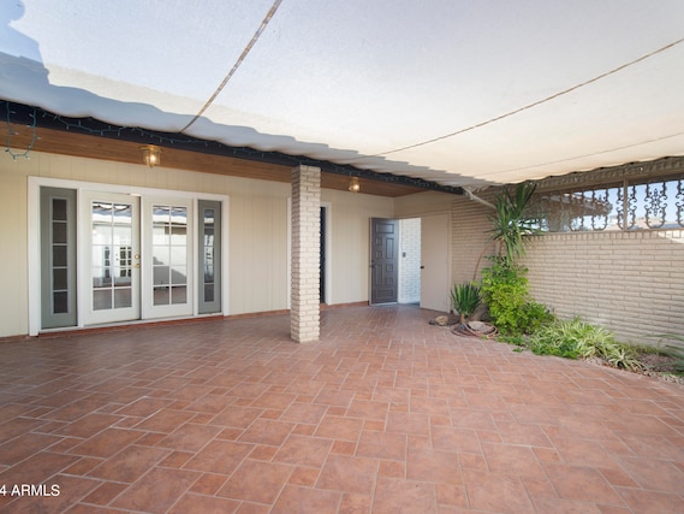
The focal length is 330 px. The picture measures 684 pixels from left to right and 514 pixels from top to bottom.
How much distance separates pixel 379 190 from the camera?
7.36 metres

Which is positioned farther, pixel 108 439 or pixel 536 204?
pixel 536 204

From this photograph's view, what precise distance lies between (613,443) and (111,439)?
3.42 meters

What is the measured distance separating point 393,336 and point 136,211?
4.60 meters

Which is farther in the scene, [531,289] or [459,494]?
[531,289]

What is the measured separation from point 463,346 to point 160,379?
143 inches

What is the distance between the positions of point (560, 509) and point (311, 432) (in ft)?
4.98

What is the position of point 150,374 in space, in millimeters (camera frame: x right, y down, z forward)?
(-1941, 1203, 3498)

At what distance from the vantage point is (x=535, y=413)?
261 centimetres

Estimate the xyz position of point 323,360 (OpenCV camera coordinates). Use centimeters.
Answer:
(-20, 120, 389)

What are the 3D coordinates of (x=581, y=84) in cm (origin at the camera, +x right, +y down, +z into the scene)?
(157, -113, 210)

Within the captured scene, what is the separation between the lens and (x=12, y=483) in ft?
6.34

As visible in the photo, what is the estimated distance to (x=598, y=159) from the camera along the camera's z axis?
3654 millimetres

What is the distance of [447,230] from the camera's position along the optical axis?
6867 mm

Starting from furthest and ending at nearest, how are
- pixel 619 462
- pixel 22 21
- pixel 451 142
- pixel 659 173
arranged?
pixel 659 173 > pixel 451 142 > pixel 619 462 > pixel 22 21

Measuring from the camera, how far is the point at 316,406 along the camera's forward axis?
277cm

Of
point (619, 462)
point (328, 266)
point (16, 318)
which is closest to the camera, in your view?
point (619, 462)

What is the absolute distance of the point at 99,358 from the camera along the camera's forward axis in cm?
403

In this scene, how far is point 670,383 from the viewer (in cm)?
320

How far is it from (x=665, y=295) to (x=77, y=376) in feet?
21.9

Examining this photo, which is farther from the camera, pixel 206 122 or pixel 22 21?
pixel 206 122

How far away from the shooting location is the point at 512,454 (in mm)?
2093

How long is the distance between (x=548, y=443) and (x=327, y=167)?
152 inches
